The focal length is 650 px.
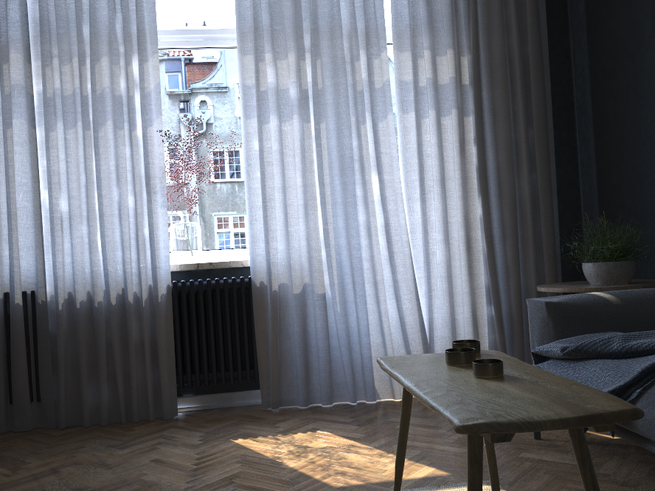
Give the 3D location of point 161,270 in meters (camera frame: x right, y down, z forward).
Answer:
(-0.90, 0.13, 3.56)

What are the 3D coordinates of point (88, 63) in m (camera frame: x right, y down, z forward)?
(-1.29, -0.99, 3.58)

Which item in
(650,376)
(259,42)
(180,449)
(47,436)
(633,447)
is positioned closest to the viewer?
(650,376)

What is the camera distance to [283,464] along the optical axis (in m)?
2.62

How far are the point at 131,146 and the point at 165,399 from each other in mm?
1376

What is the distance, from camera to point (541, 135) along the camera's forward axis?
381cm

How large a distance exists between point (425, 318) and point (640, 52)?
1809 millimetres

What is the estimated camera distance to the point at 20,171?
11.7 ft

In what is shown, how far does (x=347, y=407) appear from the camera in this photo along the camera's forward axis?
11.6 feet

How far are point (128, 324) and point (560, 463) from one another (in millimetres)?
2259

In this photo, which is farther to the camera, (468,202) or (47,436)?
(468,202)

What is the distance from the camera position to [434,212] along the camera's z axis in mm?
3730

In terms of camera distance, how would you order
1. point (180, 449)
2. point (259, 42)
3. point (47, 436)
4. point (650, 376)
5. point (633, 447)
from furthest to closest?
point (259, 42) > point (47, 436) > point (180, 449) > point (633, 447) > point (650, 376)

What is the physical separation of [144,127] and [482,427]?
2982 millimetres

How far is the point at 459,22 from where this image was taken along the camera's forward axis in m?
3.77

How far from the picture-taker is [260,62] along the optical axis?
11.9 feet

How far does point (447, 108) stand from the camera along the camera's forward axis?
12.3 ft

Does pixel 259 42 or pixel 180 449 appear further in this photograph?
pixel 259 42

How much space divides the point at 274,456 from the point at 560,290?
4.92 ft

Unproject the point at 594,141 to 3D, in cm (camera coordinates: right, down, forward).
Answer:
(159, -62, 387)

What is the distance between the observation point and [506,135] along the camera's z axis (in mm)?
3781

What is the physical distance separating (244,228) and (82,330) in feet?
3.63
